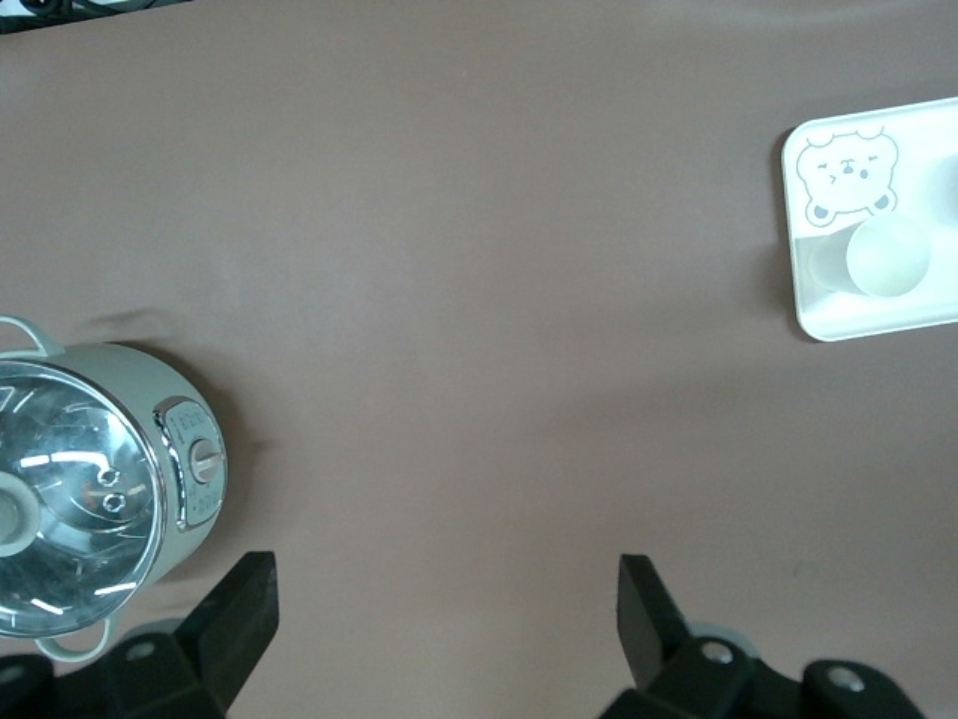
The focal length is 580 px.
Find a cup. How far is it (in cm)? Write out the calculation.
Position in the image: (876, 258)
Edges: (870, 219), (870, 295)
Size in pixels = 295 − 219 = 76 px
Real size ≈ 6.9 cm
Depth = focal length × real size ÷ size in pixels = 580 × 6.9 ÷ 76 = 52.7 cm
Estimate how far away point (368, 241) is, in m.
0.593
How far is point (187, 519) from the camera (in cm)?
51.4
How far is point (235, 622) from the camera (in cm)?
12.7
